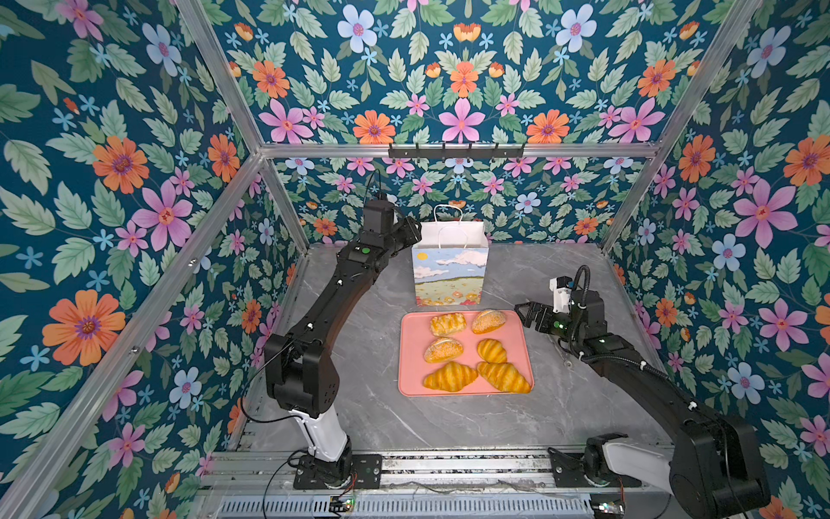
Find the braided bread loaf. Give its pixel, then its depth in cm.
(442, 325), 96.3 cm
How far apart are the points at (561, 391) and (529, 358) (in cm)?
11.8
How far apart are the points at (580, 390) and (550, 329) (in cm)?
25.8
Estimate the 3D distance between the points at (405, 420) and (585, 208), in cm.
93.0
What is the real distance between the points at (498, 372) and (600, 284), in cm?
53.1
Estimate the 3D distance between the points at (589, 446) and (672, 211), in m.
0.702
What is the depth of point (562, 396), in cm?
87.3
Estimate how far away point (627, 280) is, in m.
1.150
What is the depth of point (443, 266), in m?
0.909
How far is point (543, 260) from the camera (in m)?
1.184
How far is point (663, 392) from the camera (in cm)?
49.4
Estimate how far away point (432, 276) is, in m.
0.944
